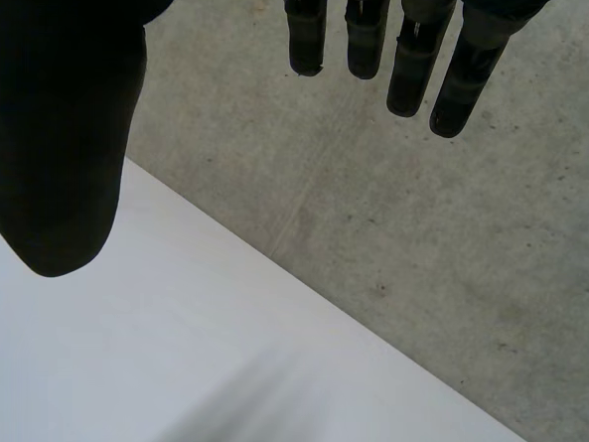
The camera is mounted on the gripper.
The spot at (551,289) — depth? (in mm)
587 mm
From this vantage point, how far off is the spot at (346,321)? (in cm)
67.9 cm
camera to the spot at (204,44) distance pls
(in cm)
78.0 cm
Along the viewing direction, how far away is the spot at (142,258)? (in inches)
21.7 in
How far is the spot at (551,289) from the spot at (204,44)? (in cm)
75.6 cm
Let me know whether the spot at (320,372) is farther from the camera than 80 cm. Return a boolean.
false
